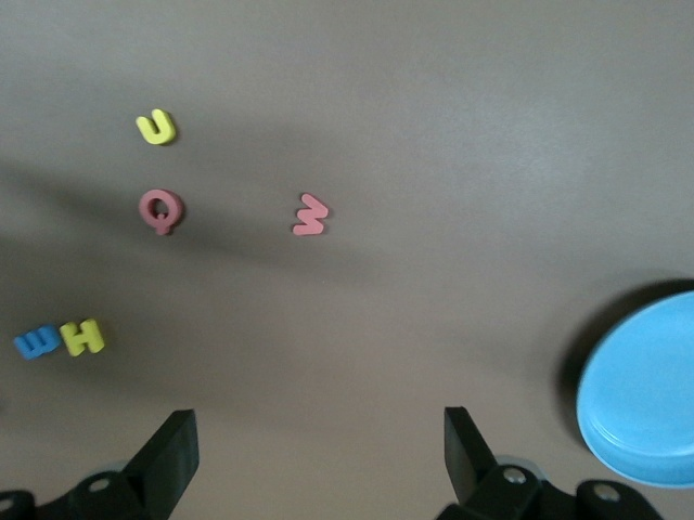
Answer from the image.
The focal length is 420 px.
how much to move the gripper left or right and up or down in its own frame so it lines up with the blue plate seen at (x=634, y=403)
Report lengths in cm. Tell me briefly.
Shift 27.9 cm right and 9.8 cm down.
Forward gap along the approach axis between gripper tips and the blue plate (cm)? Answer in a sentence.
The gripper's remaining advance to be level with the blue plate is 21.1 cm.
